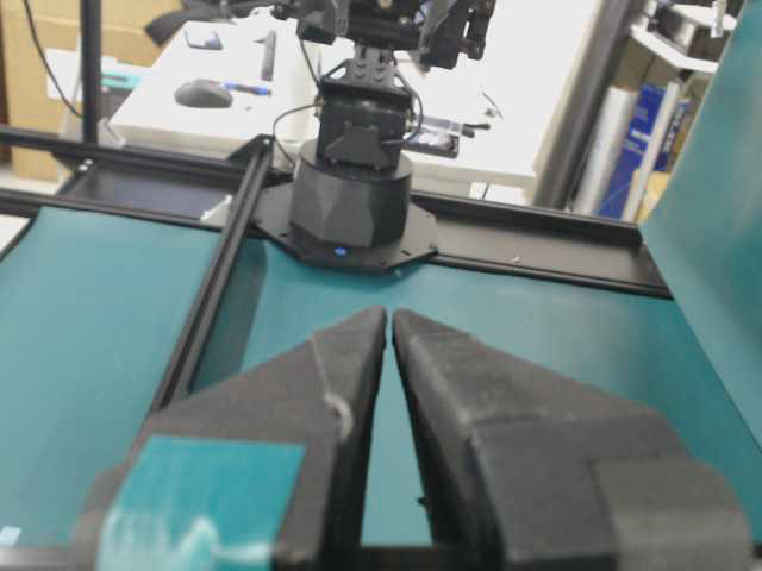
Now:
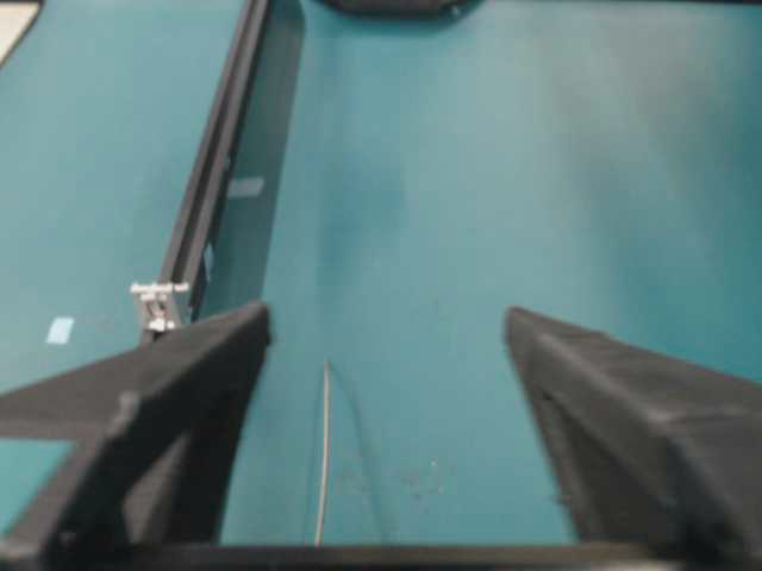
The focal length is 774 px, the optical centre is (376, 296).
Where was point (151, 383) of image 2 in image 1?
on the gripper
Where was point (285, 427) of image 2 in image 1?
out of view
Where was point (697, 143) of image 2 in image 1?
hidden
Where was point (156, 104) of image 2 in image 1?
[126, 326]
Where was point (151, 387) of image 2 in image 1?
on the gripper
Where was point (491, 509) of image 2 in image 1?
out of view
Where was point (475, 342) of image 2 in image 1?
out of view
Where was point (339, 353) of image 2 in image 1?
out of view
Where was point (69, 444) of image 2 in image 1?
on the gripper
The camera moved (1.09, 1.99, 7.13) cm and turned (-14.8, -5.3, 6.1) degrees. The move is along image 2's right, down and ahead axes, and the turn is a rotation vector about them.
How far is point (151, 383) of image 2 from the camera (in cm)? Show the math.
In image 1: it moves with the camera, so can't triangulate
Estimated depth ~ 9.6 cm
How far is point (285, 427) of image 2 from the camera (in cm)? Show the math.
In image 1: out of view, so can't triangulate
Estimated depth ~ 37.9 cm
